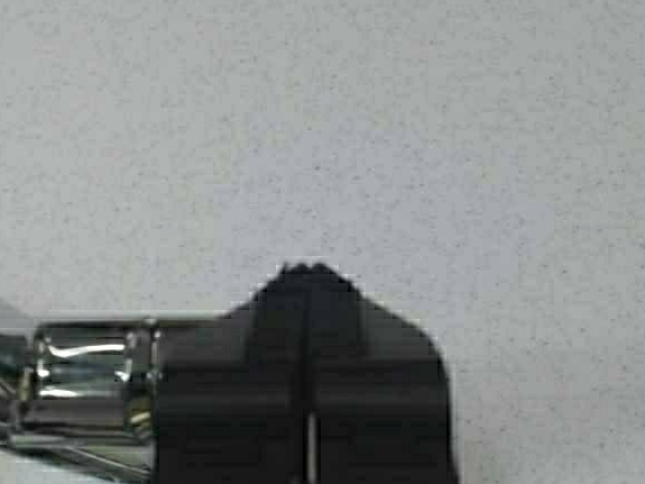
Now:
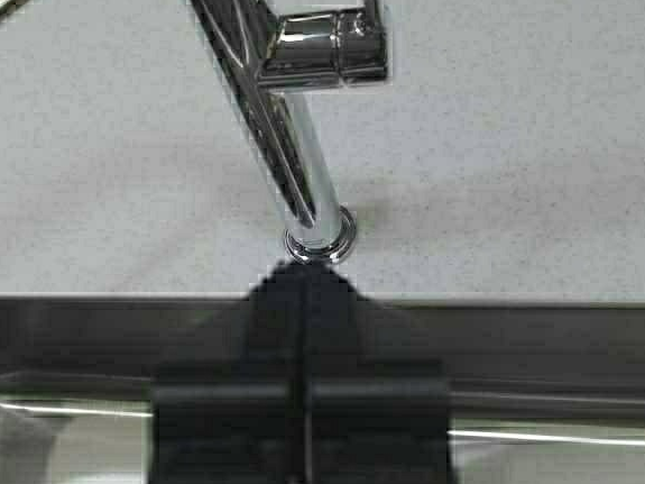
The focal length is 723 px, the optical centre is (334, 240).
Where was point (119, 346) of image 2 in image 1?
out of view
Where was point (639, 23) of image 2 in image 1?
[642, 144]
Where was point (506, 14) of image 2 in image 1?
[467, 119]
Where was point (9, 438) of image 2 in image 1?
out of view
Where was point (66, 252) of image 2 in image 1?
out of view
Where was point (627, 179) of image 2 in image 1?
[628, 391]
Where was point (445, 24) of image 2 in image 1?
[387, 130]
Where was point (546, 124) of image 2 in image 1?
[520, 296]
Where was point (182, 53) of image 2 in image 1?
[38, 154]
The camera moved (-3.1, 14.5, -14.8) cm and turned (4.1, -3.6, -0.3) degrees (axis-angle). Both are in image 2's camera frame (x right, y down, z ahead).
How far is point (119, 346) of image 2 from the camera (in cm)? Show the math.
Same point in image 1: out of view, so can't triangulate
Depth by eye ≈ 59.8 cm
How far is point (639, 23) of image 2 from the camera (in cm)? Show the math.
Same point in image 1: (642, 144)
Lens distortion: small
Corrected for the turn = (642, 144) rotated by (-4.1, 3.6, 0.3) degrees = (695, 196)
Shift in y = 196 - 23 = 173 px
Pixels from centre = 196 - 240 = -44 px
Depth = (focal length * move down - pixels from centre * move ahead) / shift = (723 * 14.5 - (-44) * (-14.8)) / 173 = (10483.5 - 651.2) / 173 = 9832.3 / 173 = 56.8 cm
